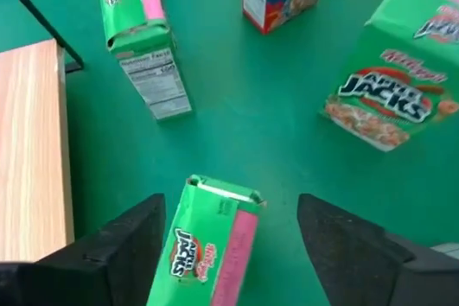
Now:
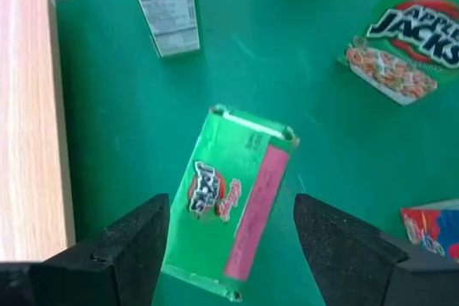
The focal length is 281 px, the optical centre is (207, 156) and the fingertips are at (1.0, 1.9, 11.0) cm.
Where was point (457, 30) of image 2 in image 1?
[412, 92]
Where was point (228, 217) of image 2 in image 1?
[205, 278]
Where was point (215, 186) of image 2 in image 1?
[193, 250]
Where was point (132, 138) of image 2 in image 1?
[133, 194]
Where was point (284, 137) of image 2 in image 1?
[253, 201]
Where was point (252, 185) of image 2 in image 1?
[225, 247]
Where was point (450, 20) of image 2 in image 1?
[404, 84]
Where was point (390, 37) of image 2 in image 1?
[358, 96]
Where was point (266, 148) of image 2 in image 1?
[236, 212]
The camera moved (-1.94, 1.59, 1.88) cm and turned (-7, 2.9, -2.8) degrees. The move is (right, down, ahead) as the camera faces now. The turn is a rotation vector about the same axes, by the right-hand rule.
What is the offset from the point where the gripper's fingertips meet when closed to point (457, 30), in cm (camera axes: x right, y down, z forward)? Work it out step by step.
In image 1: (412, 92)
Lens distortion: small
With the camera's turn undone = (412, 92) rotated by (7, -2.9, 2.8) degrees = (401, 68)
Parallax in x = 401 − 457 = -56 px
Pixels from centre = 401 − 207 = 194 px
Depth = (focal length × move right − pixels from centre × move ahead) / parallax = (281 × (-1.94) − 194 × 1.88) / (-56) = (-545.14 − 364.72) / (-56) = -909.86 / (-56) = 16.2 cm
Right of the camera ≈ 14.6 cm
Down from the camera ≈ -7.3 cm
From the fingertips = (right, down, depth) − fingertips = (14.6, -7.3, 16.2) − (1.0, 1.9, 11.0) = (13.6, -9.2, 5.2) cm
Would closing now pinch that exact spot? no
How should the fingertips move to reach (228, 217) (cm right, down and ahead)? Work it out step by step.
In image 1: (205, 278)
Lens distortion: small
With the camera's turn undone = (205, 278) rotated by (7, -2.9, 2.8) degrees = (186, 239)
Parallax in x = 186 − 228 = -42 px
Pixels from centre = 186 − 207 = -21 px
Depth = (focal length × move right − pixels from centre × move ahead) / parallax = (281 × (-1.94) − (-21) × 1.88) / (-42) = (-545.14 − (-39.48)) / (-42) = -505.66 / (-42) = 12.0 cm
Right of the camera = (x − centre x) × depth / focal length = (228 − 207) × 12.0 / 281 = 0.9 cm
Down from the camera = (y − centre y) × depth / focal length = (217 − 156) × 12.0 / 281 = 2.6 cm
From the fingertips = (right, down, depth) − fingertips = (0.9, 2.6, 12.0) − (1.0, 1.9, 11.0) = (-0.1, 0.7, 1.0) cm
Would closing now pinch that exact spot? maybe
